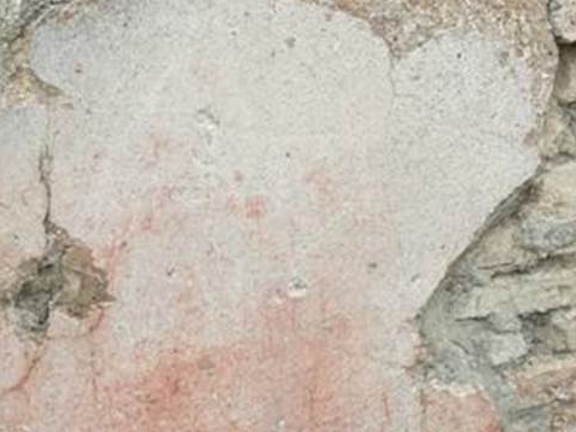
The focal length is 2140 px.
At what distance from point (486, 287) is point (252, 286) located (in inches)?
17.0

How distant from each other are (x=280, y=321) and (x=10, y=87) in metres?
0.58

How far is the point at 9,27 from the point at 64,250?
339 mm

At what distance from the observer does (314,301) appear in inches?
131

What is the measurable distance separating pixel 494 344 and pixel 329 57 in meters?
0.61

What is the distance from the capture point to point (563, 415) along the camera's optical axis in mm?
3622

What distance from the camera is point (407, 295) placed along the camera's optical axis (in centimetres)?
340

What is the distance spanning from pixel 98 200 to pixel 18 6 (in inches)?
12.1

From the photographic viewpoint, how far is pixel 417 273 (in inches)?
134

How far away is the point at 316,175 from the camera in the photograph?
3282 millimetres

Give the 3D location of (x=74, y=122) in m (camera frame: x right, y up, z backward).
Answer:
(-0.31, 0.14, -3.09)

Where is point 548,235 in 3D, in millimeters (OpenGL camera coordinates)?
(427, -33, -3518)

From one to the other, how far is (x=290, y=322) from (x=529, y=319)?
467mm

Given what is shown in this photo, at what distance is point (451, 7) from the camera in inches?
130

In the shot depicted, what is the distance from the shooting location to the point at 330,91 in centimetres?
325

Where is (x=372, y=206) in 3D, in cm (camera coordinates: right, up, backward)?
(13, 1, -333)

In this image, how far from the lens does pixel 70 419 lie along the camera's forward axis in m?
3.23

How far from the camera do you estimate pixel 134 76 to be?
10.2 ft
